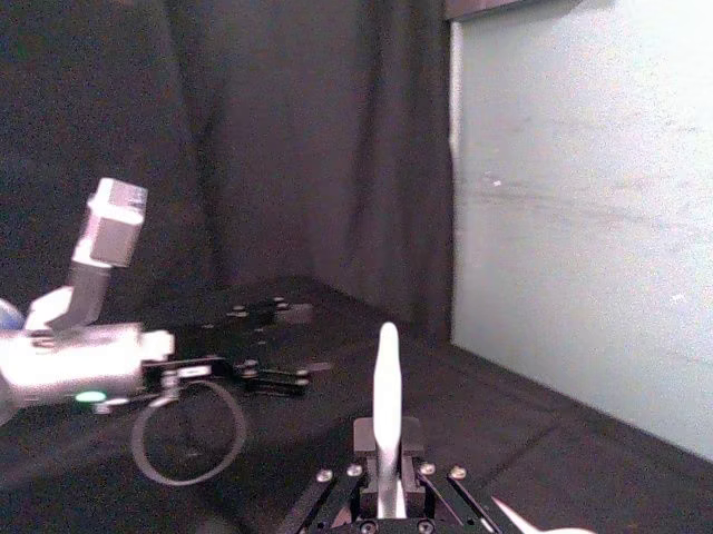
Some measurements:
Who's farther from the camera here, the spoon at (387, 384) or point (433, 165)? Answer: point (433, 165)
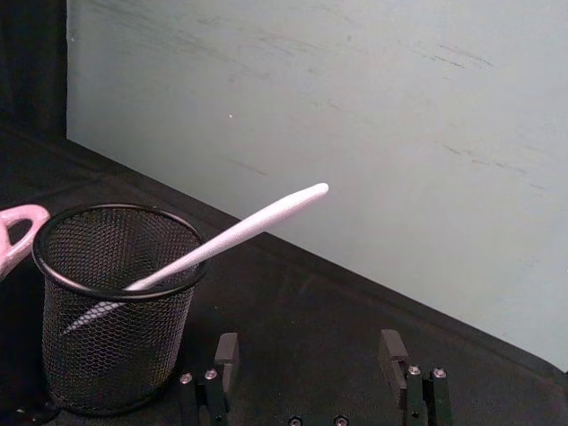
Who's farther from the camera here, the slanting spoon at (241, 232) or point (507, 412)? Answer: point (507, 412)
